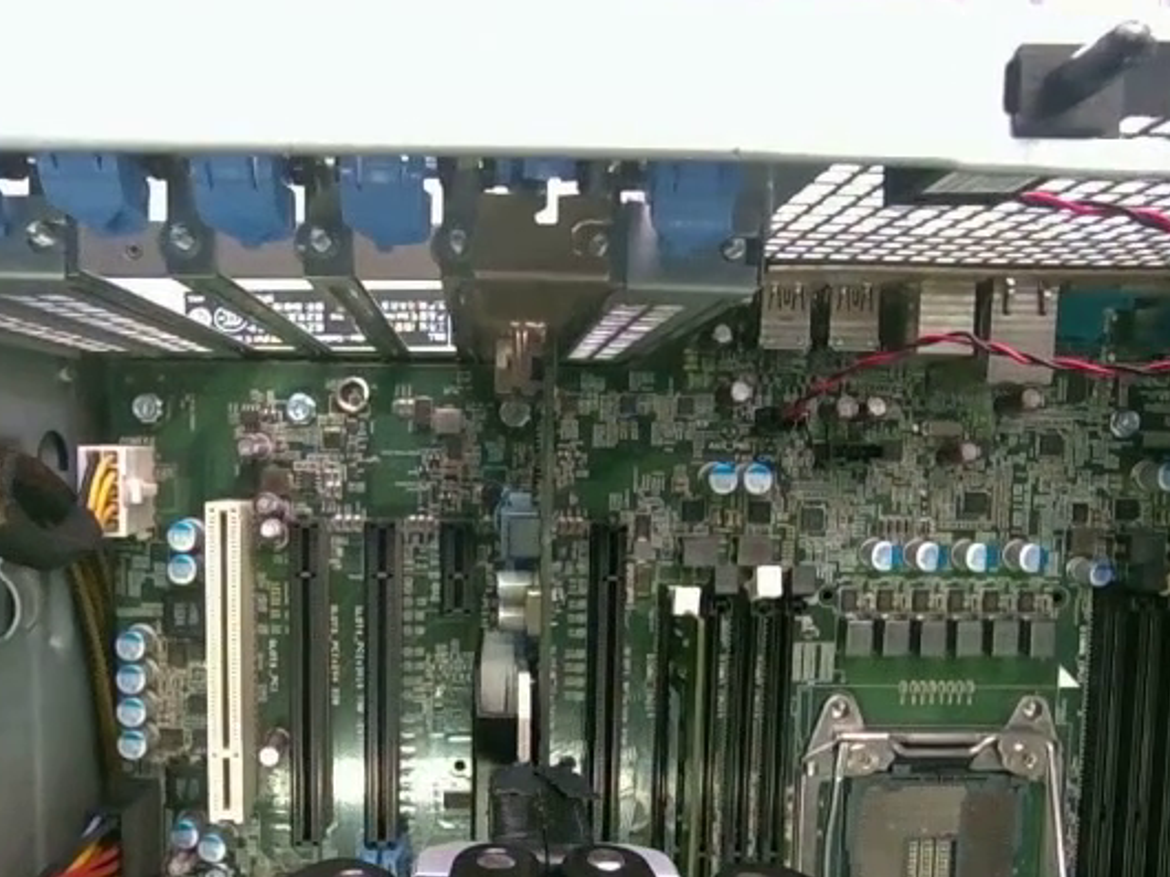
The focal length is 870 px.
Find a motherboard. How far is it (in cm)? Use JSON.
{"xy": [784, 593], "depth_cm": 22.8}
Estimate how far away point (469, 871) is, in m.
0.105
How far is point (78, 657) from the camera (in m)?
0.234
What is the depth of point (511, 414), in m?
0.237
